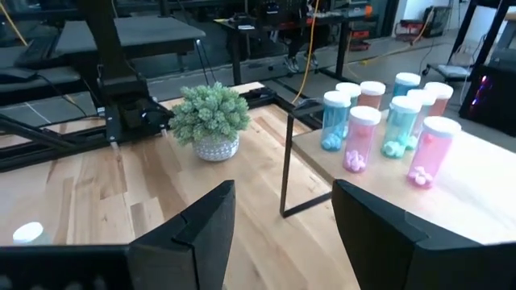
**Question:** Suppose a light puff of air blows the plant slightly toward the camera's left. Do the plant and the pink bottle seen at (364, 115) end up closer together or further apart?
**Answer:** further apart

**Question:** Turning the picture a quarter turn clockwise, is the pink bottle seen at (364, 115) then below or above the plant?
**Answer:** below

**Question:** A time-of-flight sensor at the camera times light round trips. Which gives the longer round trip: the pink bottle seen at (364, 115) or the plant?
**Answer:** the plant

